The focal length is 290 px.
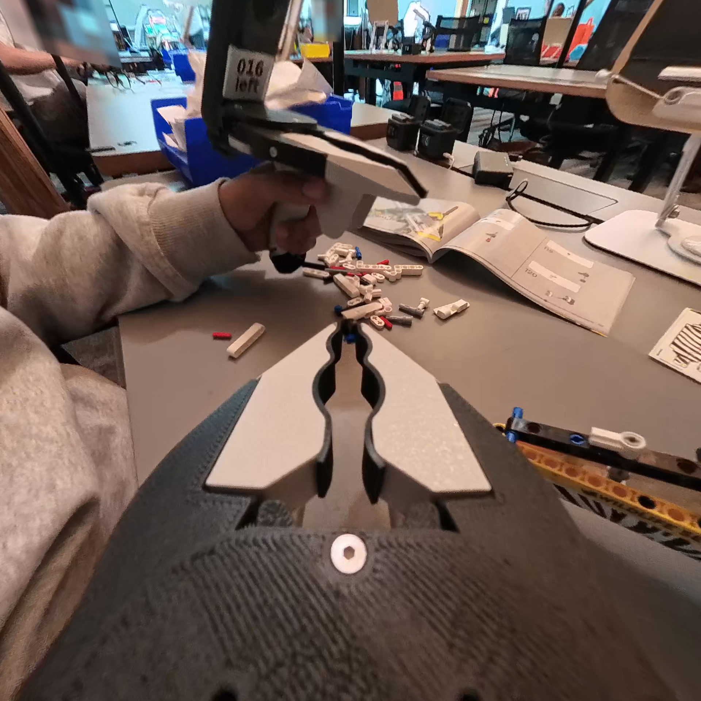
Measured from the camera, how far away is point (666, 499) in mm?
116

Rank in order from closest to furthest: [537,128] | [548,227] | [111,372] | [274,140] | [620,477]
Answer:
[620,477]
[274,140]
[548,227]
[111,372]
[537,128]

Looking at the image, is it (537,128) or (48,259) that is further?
(537,128)

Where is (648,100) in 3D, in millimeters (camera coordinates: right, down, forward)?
(288, -241, 284)

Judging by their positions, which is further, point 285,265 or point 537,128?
point 537,128

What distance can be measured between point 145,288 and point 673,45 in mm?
524

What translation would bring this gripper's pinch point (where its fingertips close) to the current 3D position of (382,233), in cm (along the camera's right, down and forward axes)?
(3.9, -12.9, 20.8)

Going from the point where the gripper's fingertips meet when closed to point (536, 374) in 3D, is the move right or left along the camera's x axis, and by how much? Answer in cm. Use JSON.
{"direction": "right", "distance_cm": 14.4}

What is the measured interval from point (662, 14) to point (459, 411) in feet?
1.486

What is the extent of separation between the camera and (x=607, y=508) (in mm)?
125

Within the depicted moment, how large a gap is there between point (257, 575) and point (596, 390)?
0.855ft

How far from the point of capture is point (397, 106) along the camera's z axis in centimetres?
259.8

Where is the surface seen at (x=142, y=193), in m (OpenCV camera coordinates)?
(-0.182, -0.138, 0.257)

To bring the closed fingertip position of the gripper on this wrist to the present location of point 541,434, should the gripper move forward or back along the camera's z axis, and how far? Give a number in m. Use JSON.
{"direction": "back", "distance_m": 0.020}

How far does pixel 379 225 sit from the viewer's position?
37.5 cm

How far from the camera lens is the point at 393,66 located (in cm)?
214.3

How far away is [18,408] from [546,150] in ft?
6.848

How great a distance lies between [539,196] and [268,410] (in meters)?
0.578

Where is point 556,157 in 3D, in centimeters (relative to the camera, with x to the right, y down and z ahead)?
(131.6, -123.6, 188.1)

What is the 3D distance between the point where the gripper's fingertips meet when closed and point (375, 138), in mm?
799

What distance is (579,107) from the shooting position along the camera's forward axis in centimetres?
134.4

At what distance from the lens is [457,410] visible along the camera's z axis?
0.275 ft

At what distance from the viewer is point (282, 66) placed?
47.1 centimetres

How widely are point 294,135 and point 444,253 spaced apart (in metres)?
0.209

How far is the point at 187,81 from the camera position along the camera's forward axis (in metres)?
1.418

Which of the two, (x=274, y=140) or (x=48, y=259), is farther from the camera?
(x=48, y=259)

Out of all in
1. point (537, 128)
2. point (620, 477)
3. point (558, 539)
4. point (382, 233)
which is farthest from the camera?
point (537, 128)
